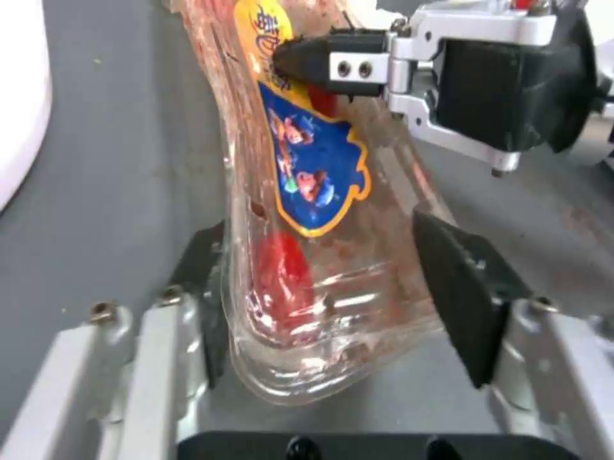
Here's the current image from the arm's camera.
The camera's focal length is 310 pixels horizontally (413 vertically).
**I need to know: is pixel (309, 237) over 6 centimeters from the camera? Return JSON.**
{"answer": true}

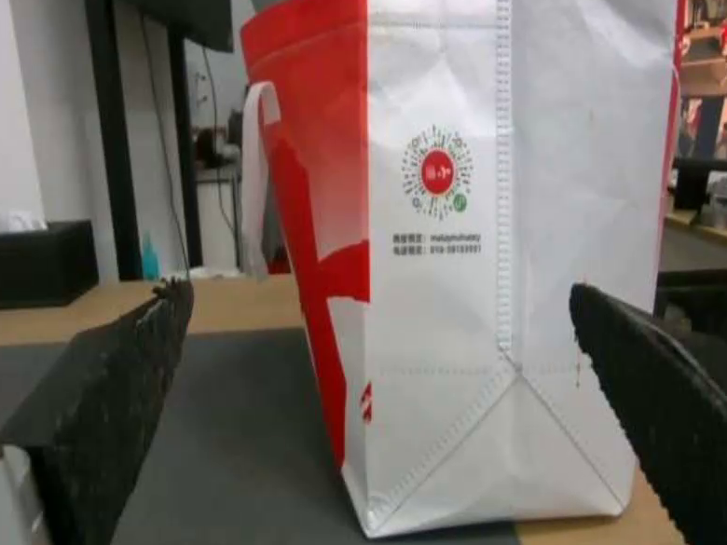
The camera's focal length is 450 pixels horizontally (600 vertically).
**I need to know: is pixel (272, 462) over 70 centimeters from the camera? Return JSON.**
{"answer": false}

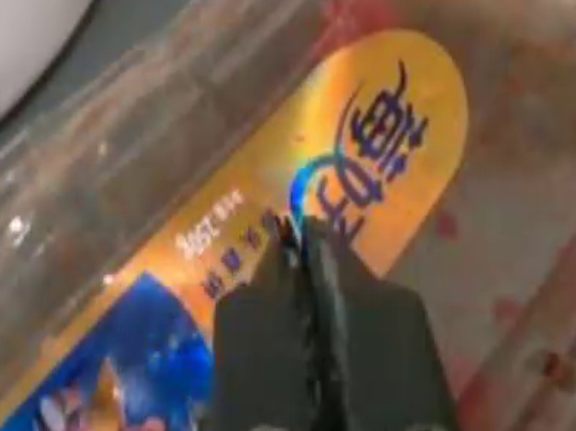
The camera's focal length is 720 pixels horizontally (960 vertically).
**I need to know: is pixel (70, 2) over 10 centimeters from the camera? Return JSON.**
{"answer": true}

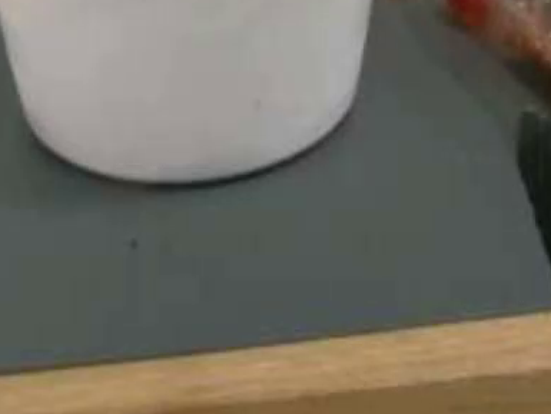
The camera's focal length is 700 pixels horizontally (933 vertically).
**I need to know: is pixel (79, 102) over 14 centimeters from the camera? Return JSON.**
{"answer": true}

